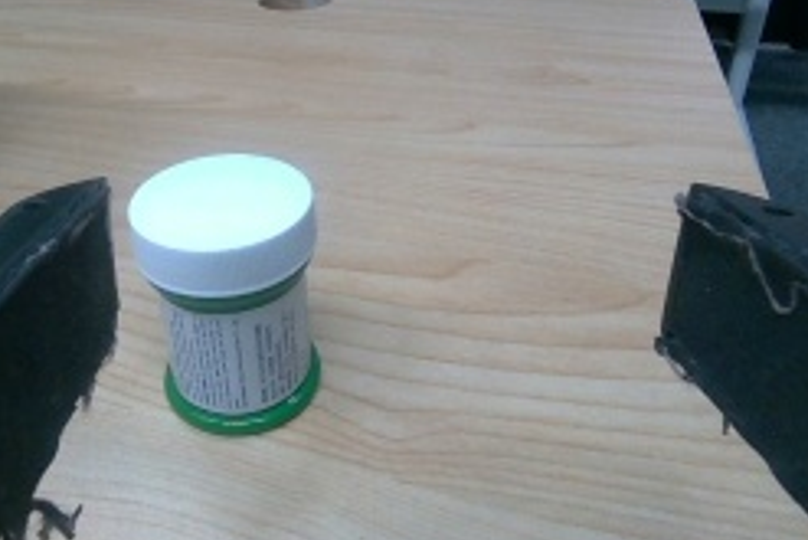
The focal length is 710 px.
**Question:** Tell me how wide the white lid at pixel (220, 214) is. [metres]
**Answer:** Roughly 0.037 m.

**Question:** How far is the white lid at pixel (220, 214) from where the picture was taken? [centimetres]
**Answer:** Roughly 15.1 cm.

